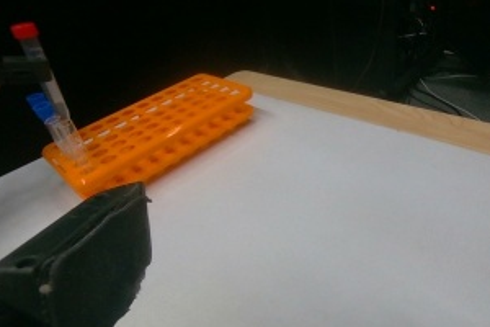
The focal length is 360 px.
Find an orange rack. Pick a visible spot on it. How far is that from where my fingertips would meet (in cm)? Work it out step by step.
Where the fingertips would meet: at (313, 203), depth ≈ 11.2 cm
Orange rack: at (138, 143), depth ≈ 39.9 cm
Forward = object depth - fingertip depth = 39.9 - 11.2 = 28.7 cm
Right of the fingertips ≈ -17.4 cm
Down from the fingertips ≈ -4.7 cm
Straight-line distance = sqrt(forward^2 + right^2 + down^2) = sqrt(28.7^2 + (-17.4)^2 + (-4.7)^2) = 33.9 cm
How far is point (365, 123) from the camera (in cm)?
44.8
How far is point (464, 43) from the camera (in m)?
1.697
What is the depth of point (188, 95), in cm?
48.2
